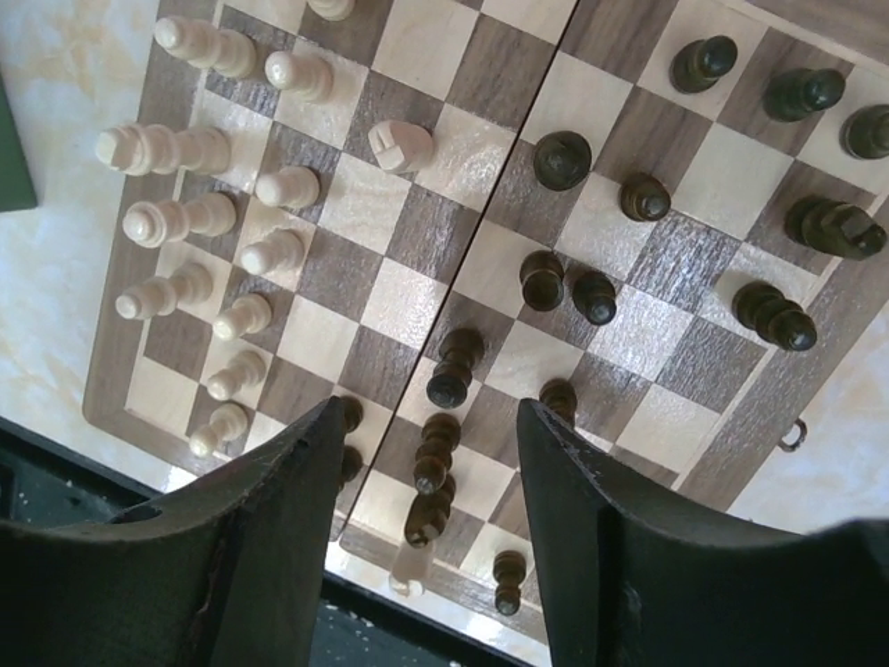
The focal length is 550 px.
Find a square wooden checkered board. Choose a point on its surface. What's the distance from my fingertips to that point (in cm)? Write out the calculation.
Where the fingertips would meet: at (430, 412), depth ≈ 14.9 cm
Square wooden checkered board: at (686, 396), depth ≈ 21.3 cm
Forward = object depth − fingertip depth = 21.3 − 14.9 = 6.4 cm
Right of the fingertips ≈ 9.9 cm
Down from the fingertips ≈ 0.3 cm
Distance = √(forward² + right² + down²) = √(6.4² + 9.9² + 0.3²) = 11.8 cm
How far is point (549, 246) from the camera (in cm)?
20.4
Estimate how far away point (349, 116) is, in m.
0.201
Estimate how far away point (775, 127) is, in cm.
17.9
